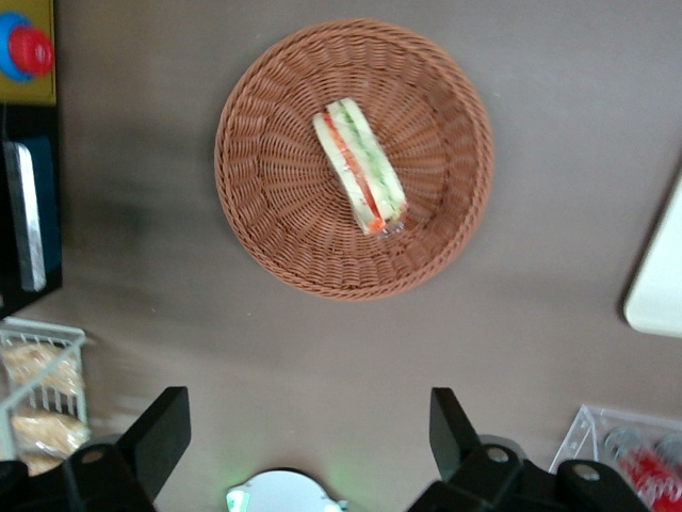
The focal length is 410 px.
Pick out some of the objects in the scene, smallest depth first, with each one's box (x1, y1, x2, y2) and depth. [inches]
- red push button: [7, 26, 54, 76]; 15.1 in
- wrapped sandwich: [313, 98, 407, 236]; 15.2 in
- brown wicker basket: [215, 19, 492, 300]; 19.4 in
- white plastic tray: [624, 172, 682, 337]; 20.7 in
- red plastic bottle: [604, 427, 682, 512]; 20.8 in
- packaged bread: [1, 341, 83, 395]; 22.0 in
- white plastic basket: [0, 317, 87, 460]; 24.1 in
- packaged bread: [12, 409, 91, 458]; 24.1 in
- packaged bread: [20, 453, 64, 477]; 25.0 in

